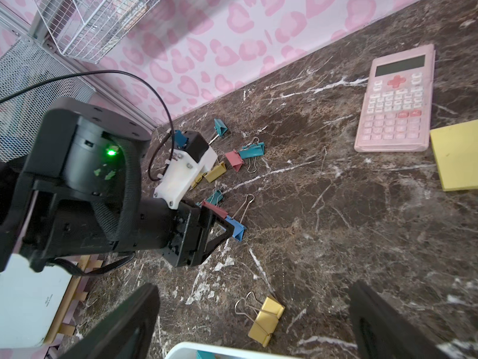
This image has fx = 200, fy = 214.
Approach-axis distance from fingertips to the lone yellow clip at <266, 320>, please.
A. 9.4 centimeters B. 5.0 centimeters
A. 9.4 centimeters
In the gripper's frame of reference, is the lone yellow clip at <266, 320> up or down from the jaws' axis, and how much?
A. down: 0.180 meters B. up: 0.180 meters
A. down: 0.180 meters
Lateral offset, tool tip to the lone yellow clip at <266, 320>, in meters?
right: 0.020 meters
